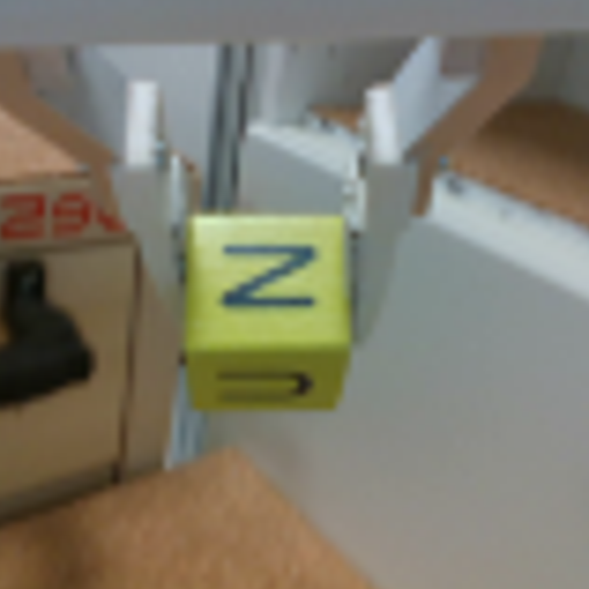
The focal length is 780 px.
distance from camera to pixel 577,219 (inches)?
16.1 in or so.

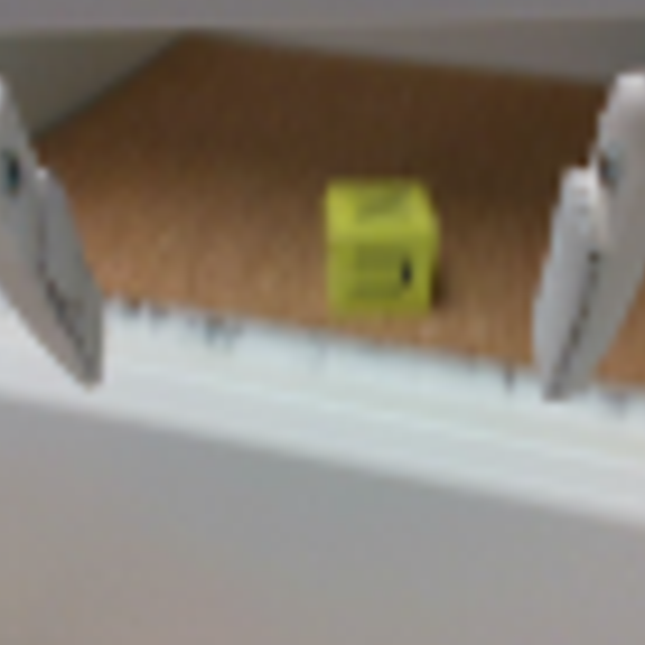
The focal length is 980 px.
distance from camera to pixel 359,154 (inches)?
18.6 in or so.

